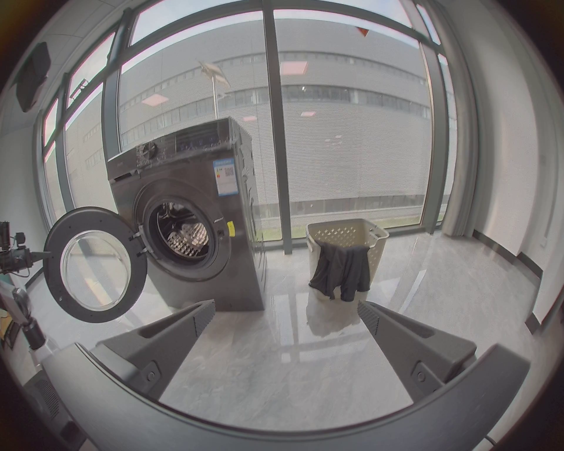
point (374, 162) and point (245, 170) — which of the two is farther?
point (374, 162)

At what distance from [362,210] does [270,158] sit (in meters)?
0.88

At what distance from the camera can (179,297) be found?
67.1 cm

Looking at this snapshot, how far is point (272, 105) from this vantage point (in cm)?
77.7

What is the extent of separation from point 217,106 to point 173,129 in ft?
1.27

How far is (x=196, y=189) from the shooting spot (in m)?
0.47

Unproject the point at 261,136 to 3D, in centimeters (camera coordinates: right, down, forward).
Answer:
(-14.2, -61.1, 96.0)

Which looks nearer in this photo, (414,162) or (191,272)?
(191,272)

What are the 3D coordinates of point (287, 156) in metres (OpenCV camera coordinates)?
(0.036, -0.494, 1.038)

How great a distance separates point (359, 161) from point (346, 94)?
51.4 cm

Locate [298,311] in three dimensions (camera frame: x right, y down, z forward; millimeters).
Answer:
(85, 442, 717)

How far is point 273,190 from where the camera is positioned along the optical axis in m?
1.12

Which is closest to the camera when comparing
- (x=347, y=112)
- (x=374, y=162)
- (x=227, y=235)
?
(x=227, y=235)

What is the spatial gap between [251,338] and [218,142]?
2.583 feet

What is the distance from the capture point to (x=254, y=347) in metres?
0.55

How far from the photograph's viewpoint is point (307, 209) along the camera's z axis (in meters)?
1.22

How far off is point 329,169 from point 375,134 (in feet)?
1.59

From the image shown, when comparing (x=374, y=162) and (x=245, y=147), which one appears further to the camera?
(x=374, y=162)

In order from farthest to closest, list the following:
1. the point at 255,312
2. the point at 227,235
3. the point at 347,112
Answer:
the point at 347,112, the point at 255,312, the point at 227,235

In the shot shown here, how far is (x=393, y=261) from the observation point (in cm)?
95.8

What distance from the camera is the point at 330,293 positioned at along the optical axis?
1.995ft

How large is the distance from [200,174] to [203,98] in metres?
0.89

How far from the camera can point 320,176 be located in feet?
3.62
